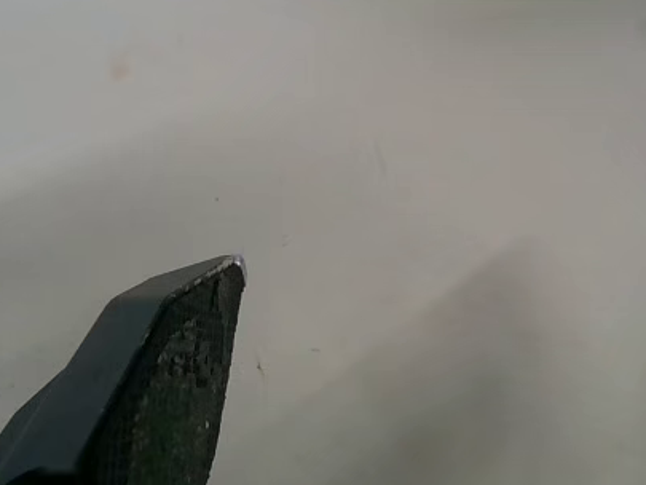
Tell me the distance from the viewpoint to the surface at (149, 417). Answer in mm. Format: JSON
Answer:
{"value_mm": 68}
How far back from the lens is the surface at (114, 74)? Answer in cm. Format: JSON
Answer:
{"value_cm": 18}
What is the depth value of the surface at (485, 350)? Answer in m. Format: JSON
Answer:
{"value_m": 0.13}
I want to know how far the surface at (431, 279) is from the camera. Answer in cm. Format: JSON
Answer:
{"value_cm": 14}
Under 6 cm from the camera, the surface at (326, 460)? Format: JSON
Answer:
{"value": false}
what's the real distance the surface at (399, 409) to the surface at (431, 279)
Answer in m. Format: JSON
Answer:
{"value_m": 0.03}
